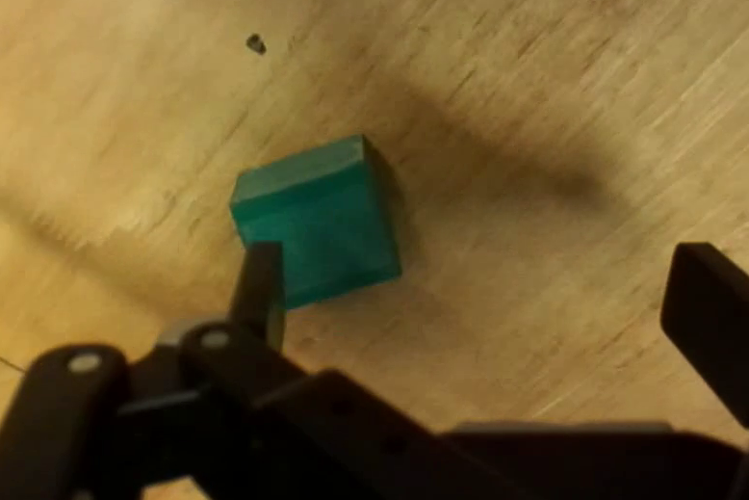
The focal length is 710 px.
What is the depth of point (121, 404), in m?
0.10
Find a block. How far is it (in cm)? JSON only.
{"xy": [332, 222], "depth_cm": 19.1}
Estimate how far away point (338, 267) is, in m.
0.20
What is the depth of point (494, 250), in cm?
22.8
